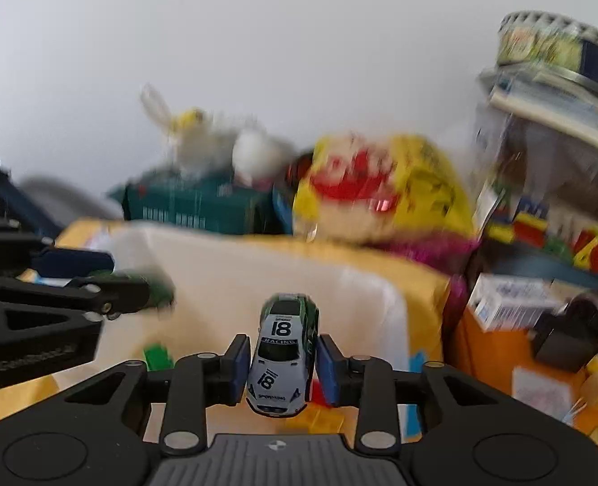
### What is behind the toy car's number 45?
The number on the toy car is 18, not 45.

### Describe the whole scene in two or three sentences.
A black gripper holds a small toy car above a white bin with a few colourful pieces inside, while part of another black gripper reaches in from the left. Behind the bin are a dark green box, a pale soft-looking object and a shiny yellow bag with red on it, against a plain pale wall. Assorted clutter, including colourful bricks, is piled on the right.

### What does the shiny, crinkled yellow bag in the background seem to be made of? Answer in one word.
Plastic

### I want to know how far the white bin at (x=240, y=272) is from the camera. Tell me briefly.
Maybe 29.3 cm.

